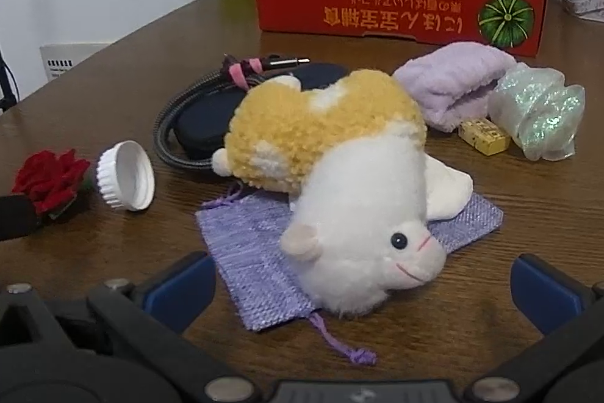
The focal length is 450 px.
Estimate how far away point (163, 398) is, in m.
0.050
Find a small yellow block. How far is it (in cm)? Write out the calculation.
Pixel: (483, 135)
Edges: (464, 120), (504, 152)
Size in pixels = √((504 − 464)² + (152 − 120)²) = 51 px
True size ≈ 3.4 cm
Distance = focal length × true size / size in pixels = 450 × 3.4 / 51 = 30.0 cm
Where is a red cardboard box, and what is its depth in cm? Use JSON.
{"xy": [401, 11], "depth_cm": 45.9}
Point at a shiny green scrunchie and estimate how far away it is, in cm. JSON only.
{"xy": [541, 112], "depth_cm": 26.6}
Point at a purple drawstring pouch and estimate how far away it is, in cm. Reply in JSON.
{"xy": [254, 250], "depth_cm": 21.1}
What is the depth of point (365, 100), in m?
0.205
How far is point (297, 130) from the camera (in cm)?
21.0
